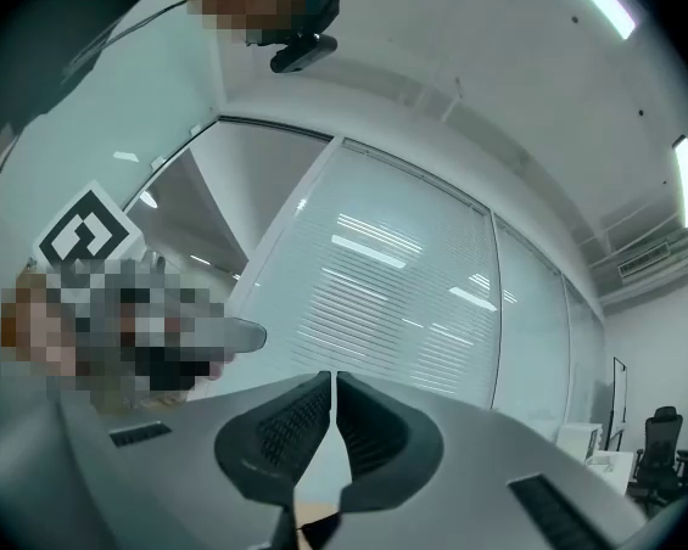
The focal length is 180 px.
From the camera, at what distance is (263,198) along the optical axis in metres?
2.225

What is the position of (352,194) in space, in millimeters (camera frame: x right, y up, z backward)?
(43, 383, -833)

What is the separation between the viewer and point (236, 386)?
45.0 centimetres

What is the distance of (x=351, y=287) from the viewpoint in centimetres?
65.2

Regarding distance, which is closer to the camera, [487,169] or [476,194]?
[476,194]

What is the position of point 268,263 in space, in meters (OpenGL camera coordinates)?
(-0.262, 0.041, -0.608)

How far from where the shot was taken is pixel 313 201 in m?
0.762

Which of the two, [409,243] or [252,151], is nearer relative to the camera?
[409,243]

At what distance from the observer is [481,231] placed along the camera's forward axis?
0.959 metres

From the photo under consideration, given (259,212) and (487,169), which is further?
(259,212)

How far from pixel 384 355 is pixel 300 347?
28.0 centimetres

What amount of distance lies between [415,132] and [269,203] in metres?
1.924

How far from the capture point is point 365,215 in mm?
796

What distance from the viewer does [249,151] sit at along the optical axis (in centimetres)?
158.2

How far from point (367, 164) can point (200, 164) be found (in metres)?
1.331

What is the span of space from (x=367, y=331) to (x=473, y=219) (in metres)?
0.965

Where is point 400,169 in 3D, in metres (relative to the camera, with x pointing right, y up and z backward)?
(0.342, 0.634, -1.011)

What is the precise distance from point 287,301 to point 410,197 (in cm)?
81.1

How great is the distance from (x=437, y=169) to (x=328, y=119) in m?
0.783

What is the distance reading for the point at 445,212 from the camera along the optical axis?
0.944 metres

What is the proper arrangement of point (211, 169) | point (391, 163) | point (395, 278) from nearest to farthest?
point (395, 278) → point (391, 163) → point (211, 169)

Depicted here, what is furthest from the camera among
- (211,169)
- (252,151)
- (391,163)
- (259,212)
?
(259,212)

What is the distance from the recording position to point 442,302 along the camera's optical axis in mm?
710
